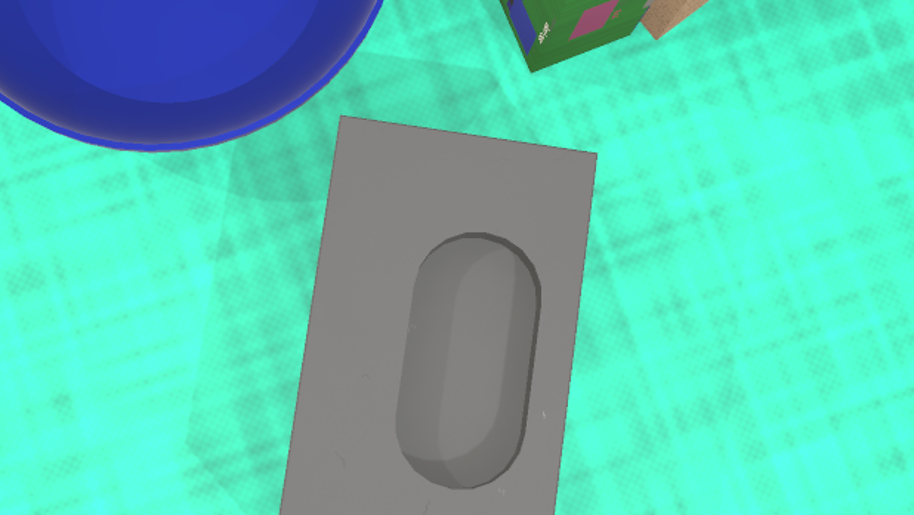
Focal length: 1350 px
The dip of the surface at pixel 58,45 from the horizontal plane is 0°.
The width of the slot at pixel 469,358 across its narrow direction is 3 centimetres.
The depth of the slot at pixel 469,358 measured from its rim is 1 centimetre.
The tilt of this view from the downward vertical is 10°.
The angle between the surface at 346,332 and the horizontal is 0°.
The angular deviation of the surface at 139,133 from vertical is 36°.
